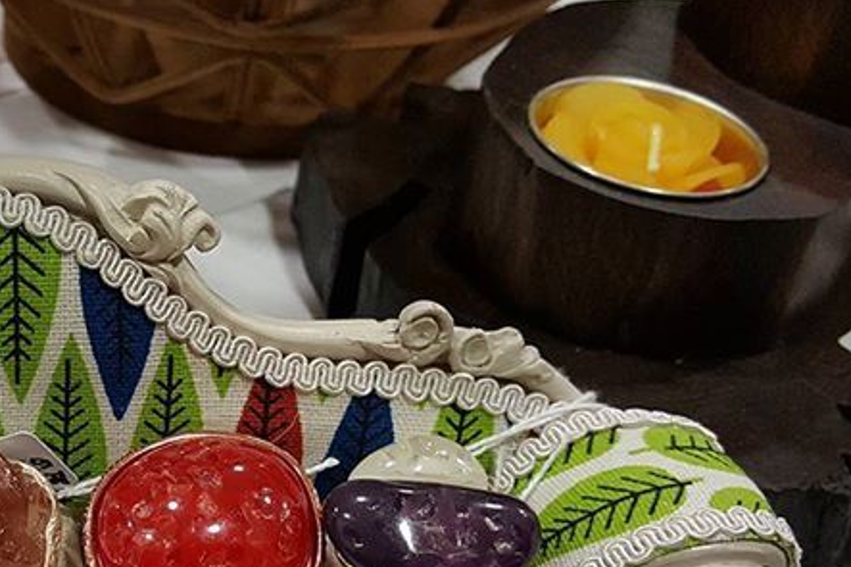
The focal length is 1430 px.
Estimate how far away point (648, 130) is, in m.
0.225
